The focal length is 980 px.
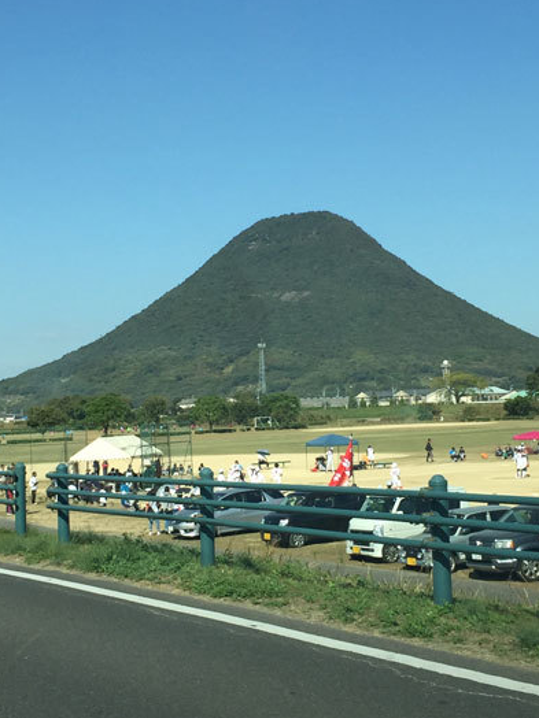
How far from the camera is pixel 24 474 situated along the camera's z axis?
1304 cm

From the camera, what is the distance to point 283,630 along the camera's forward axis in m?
7.54

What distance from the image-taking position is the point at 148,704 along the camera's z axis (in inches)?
226

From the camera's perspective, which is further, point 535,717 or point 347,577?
point 347,577

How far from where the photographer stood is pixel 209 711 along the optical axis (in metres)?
5.59

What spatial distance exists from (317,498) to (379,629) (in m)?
15.7

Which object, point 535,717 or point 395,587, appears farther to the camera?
point 395,587

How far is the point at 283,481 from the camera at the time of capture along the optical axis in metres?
48.9

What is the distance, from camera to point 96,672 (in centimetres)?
651

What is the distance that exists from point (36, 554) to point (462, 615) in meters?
5.91

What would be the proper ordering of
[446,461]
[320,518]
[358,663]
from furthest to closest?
[446,461], [320,518], [358,663]

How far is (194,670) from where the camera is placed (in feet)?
21.2

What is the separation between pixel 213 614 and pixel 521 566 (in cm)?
857

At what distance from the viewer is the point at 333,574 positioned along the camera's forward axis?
9891 millimetres

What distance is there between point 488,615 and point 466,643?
1.98 feet

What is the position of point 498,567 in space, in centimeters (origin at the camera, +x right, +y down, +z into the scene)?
(371, 339, 1596)

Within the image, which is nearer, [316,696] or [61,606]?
[316,696]

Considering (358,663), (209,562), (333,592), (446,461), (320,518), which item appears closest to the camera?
(358,663)

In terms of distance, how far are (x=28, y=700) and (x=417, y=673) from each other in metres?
2.41

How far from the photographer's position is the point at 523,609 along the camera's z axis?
8035 mm

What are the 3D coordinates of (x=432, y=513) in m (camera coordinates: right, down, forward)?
(1.36, 1.29, 8.22)

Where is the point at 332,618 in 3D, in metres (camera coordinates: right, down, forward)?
(0.51, 2.09, 7.93)

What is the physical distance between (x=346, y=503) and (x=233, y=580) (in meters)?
12.7
